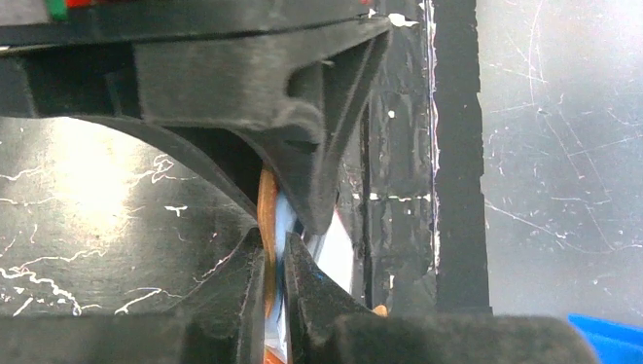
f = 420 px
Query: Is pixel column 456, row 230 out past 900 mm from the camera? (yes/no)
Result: No.
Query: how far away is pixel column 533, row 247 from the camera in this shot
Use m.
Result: Approximately 0.432 m.
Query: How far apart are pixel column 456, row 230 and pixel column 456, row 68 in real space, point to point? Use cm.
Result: Approximately 15.4 cm.
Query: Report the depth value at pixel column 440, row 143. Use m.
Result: Approximately 0.405 m.
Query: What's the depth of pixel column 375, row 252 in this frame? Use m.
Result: Approximately 0.379 m.
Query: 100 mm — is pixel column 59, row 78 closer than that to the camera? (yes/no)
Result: Yes.
